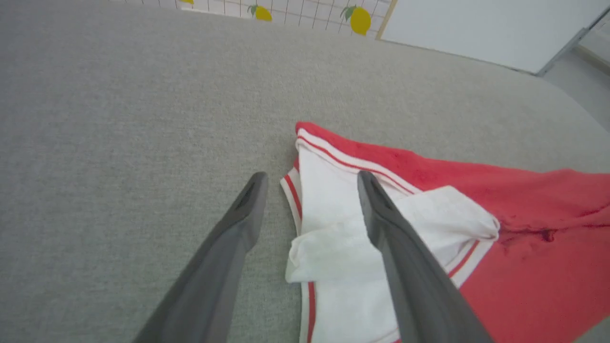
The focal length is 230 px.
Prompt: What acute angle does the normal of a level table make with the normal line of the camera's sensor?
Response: 33°

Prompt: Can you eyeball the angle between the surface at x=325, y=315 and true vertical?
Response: 86°

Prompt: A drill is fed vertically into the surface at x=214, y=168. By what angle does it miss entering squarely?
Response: 0°

